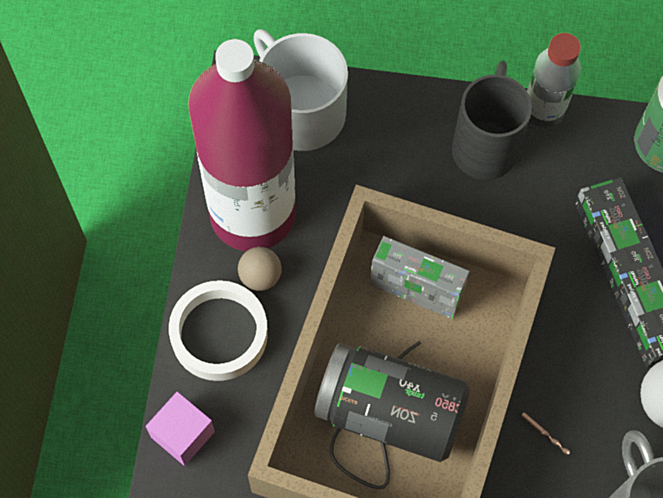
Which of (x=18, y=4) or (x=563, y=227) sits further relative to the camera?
(x=18, y=4)

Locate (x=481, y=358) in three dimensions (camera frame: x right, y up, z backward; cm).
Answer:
(14.6, -10.6, -127.0)

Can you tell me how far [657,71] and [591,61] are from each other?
11.0 centimetres

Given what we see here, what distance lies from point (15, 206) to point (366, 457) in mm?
619

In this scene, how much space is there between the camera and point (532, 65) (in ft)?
7.02

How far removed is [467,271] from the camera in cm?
123.0

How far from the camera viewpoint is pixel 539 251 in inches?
48.61

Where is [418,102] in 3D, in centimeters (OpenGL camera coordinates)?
(9.3, 15.5, -137.8)

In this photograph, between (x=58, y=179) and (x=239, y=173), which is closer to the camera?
(x=239, y=173)

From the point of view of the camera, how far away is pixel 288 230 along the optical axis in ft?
4.31

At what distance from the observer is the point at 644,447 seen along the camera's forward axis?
45.26 inches

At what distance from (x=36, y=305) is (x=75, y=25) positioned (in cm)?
59.9

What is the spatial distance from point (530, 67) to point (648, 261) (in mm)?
919

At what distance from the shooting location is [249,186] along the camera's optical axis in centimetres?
116.8

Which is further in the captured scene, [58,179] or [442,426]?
[58,179]

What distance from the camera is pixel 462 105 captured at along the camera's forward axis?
1.27m

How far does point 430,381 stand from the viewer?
1.18 metres

